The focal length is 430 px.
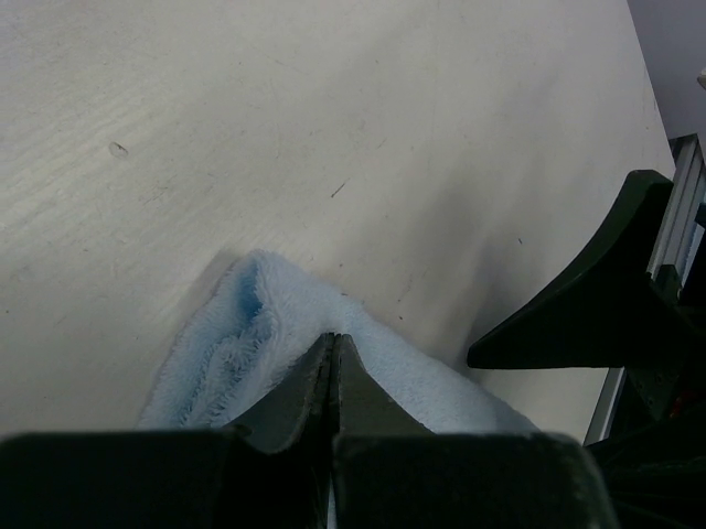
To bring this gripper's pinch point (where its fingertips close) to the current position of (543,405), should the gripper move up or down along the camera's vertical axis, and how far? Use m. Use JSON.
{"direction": "down", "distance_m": 0.066}

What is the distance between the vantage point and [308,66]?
173 mm

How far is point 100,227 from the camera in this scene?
0.411 ft

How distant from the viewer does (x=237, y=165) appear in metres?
0.153

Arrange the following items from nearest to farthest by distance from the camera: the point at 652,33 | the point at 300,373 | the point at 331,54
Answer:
the point at 300,373 < the point at 331,54 < the point at 652,33

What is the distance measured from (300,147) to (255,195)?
0.029m

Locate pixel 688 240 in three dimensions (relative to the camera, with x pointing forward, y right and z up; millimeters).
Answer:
(481, 372, 31)

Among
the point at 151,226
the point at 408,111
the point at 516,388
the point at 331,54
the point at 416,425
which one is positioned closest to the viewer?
the point at 416,425

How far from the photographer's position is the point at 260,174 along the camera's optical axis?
158 millimetres

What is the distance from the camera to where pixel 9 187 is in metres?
0.112

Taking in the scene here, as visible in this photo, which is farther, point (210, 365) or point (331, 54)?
point (331, 54)

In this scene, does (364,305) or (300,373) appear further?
(364,305)

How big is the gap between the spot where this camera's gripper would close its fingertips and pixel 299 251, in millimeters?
40

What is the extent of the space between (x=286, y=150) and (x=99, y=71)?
6.4 cm

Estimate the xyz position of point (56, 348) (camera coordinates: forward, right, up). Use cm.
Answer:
(11.8, -8.4, -2.2)

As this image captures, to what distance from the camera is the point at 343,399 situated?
3.46 inches

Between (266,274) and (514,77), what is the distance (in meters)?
0.219

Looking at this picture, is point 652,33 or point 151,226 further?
point 652,33

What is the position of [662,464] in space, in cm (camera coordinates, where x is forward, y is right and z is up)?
(13.2, 9.4, -6.1)

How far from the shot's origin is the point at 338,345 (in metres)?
0.130

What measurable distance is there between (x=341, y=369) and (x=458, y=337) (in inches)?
5.28

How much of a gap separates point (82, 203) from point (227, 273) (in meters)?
0.048

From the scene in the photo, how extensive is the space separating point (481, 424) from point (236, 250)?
0.402 feet

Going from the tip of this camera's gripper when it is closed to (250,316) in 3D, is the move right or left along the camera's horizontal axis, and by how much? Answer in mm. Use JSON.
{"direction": "left", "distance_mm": 28}

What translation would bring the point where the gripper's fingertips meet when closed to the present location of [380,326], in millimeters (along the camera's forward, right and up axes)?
(21, 16, 1)

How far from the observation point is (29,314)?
114 mm

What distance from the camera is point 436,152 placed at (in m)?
0.221
